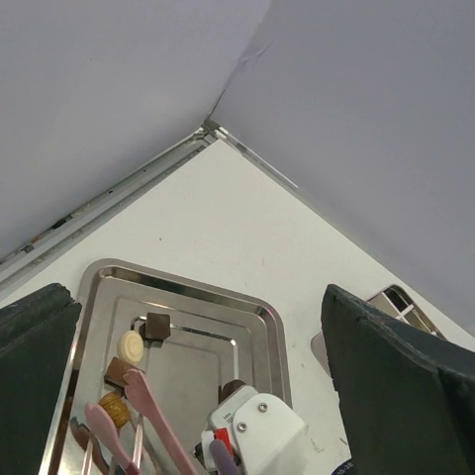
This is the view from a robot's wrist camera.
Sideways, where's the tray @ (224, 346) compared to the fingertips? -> 0.022 m right or so.
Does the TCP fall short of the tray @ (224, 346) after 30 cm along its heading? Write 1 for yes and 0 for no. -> 0
